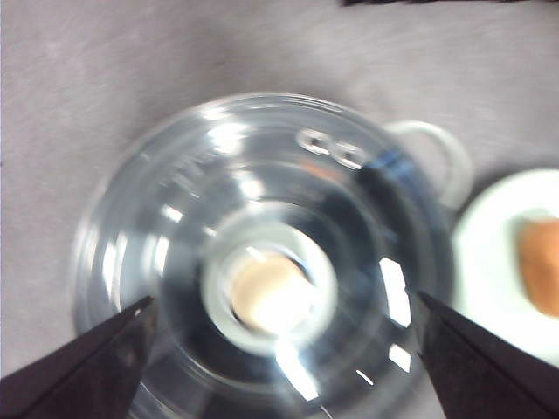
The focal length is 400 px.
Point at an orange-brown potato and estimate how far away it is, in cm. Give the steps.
Position in the image: (541, 263)
Edges: (537, 220), (537, 309)
Span in pixels = 309 − 220 = 89 px
Physical span ≈ 8.4 cm
Distance = focal length × physical span ÷ span in pixels = 400 × 8.4 ÷ 89 = 37.8 cm
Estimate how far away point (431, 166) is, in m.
0.408
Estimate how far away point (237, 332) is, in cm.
21.7
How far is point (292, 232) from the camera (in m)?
0.222
